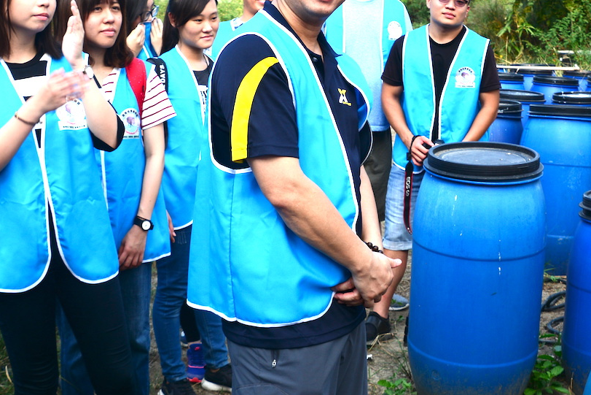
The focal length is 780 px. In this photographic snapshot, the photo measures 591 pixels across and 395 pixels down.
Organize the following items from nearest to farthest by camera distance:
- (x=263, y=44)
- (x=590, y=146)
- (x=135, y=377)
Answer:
(x=263, y=44) < (x=135, y=377) < (x=590, y=146)

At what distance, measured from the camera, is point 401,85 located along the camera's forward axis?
4314 millimetres

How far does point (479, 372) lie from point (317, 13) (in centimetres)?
219

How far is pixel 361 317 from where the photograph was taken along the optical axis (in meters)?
2.16

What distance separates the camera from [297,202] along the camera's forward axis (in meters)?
1.89

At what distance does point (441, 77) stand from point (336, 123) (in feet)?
7.46

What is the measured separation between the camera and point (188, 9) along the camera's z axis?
3.69 meters

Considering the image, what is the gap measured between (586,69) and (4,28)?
504 inches

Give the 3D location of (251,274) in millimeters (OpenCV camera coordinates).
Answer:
(-106, 189, 1994)

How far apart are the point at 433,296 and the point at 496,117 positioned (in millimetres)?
2409

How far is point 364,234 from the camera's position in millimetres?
2334

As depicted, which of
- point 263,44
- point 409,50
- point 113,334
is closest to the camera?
point 263,44

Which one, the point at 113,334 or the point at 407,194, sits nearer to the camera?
the point at 113,334

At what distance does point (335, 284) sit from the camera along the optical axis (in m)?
2.02

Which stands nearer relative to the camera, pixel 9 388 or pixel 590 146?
pixel 9 388

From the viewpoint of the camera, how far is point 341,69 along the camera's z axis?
2173mm

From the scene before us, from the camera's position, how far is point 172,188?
3708mm

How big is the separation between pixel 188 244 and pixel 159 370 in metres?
0.79

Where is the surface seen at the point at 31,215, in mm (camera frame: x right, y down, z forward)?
(-792, 51, 2490)

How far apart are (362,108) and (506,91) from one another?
15.7 ft

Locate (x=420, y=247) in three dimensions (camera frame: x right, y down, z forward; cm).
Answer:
(59, 24, 366)

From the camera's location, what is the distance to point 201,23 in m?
3.72

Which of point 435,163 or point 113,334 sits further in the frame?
point 435,163
